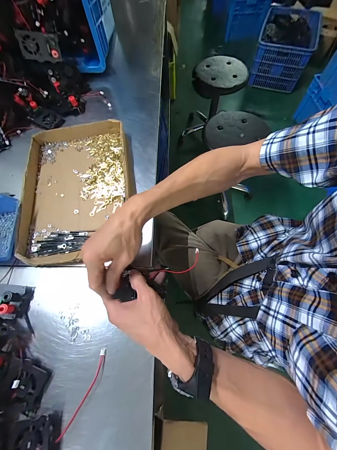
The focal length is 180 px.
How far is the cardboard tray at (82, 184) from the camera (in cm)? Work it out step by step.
Edge pixels: (75, 125), (75, 262)
Actual size ≈ 30.5 cm
Size in pixels = 262 − 125 = 137 px
Distance from the camera = focal length × actual size / size in pixels = 180 × 30.5 / 137 = 40.1 cm
